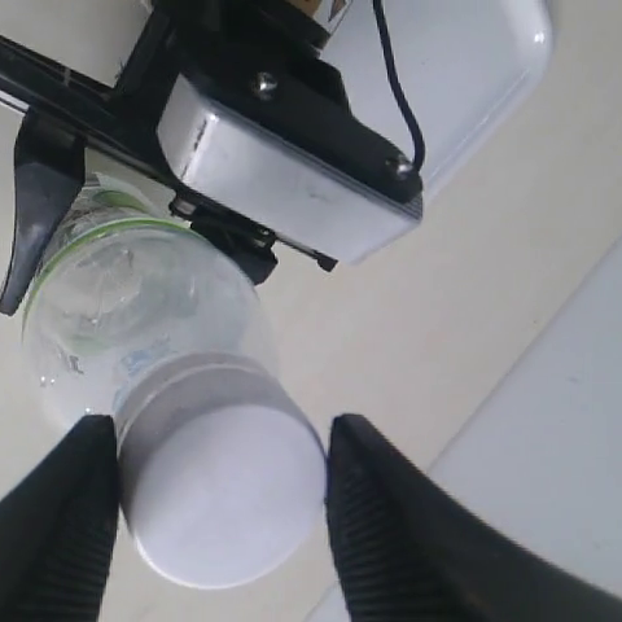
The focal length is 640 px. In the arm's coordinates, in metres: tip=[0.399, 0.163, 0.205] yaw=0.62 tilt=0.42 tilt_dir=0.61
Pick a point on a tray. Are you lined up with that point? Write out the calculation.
Tray: at (490, 66)
Spot straight below the gripper: (28, 203)
Error right in the picture ≈ 0.295 m
Error up in the picture ≈ 0.064 m
Picture right, in the arm's axes = (cos(yaw), sin(yaw)) = (cos(0.62), sin(0.62)) = (0.814, 0.581)
Picture up, in the arm's axes = (-sin(yaw), cos(yaw)) = (-0.581, 0.814)
Move = error right × picture right + error up × picture up = 0.295 × (0.814, 0.581) + 0.064 × (-0.581, 0.814) = (0.203, 0.223) m
Goal = tip + move = (0.399, 0.163) + (0.203, 0.223) = (0.602, 0.386) m
Length of the move = √(0.203² + 0.223²) = 0.302 m
Lined up (within 0.02 m)? 0.302 ≥ 0.02, so no
